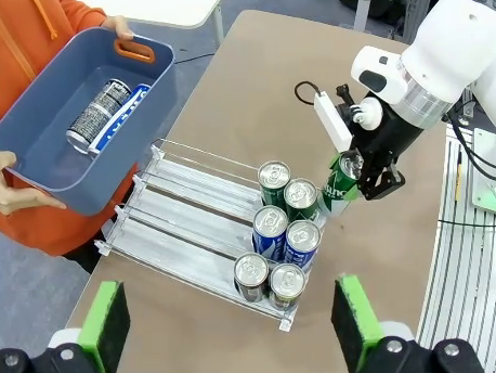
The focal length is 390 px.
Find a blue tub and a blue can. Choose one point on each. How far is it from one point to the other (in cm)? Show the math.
Blue tub: pixel (60, 102), depth ≈ 62.0 cm
Blue can: pixel (271, 218), depth ≈ 57.2 cm
Gap in the image plane ≈ 40.0 cm
Depth gap = 62.0 - 57.2 = 4.8 cm
Straight-line distance = √(gap in the image plane² + depth gap²) = √(40.0² + 4.8²) = 40.3 cm
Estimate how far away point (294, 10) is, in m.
2.470
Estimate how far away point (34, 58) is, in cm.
56.9
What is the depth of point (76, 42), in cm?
60.4
